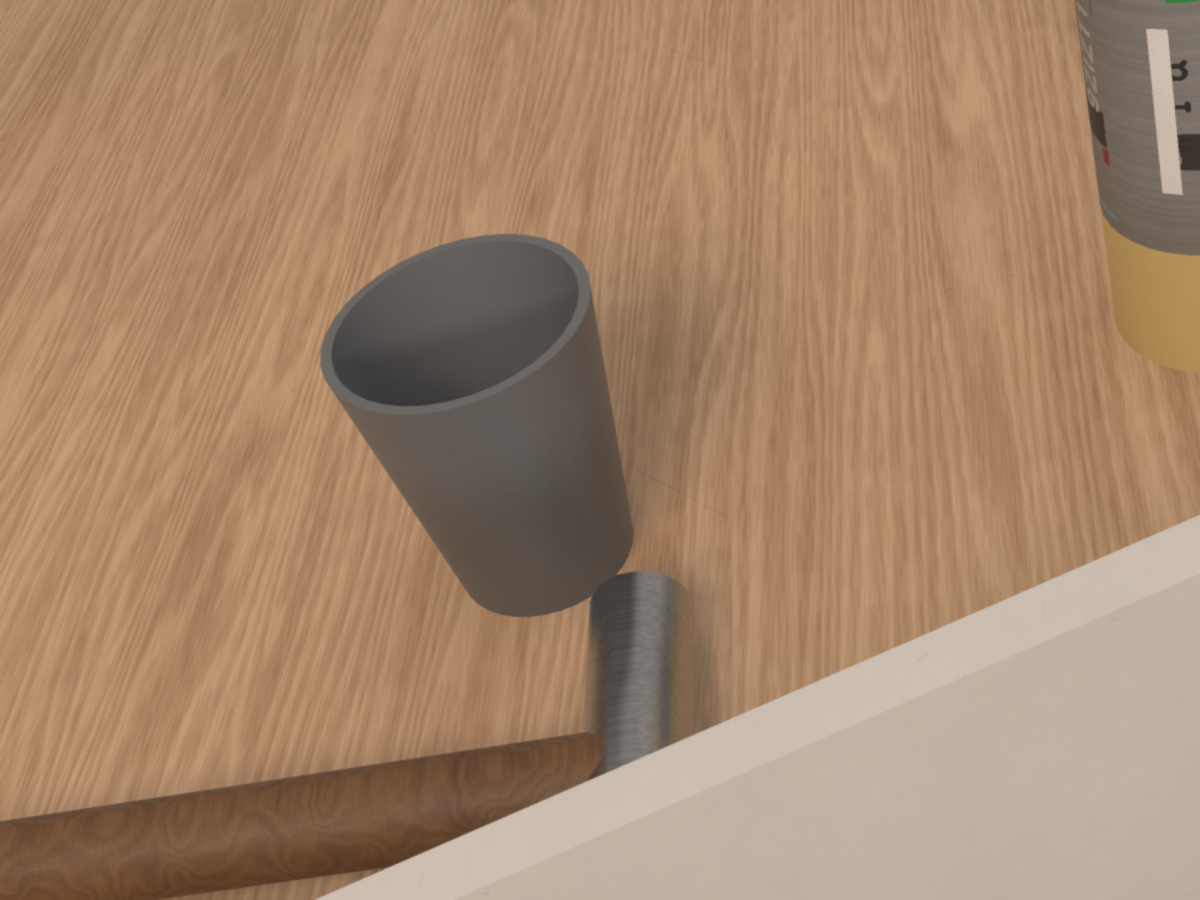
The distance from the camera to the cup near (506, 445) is 0.472 m.
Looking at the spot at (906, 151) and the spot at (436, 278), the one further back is the spot at (906, 151).
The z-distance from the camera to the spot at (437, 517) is 0.496 m.
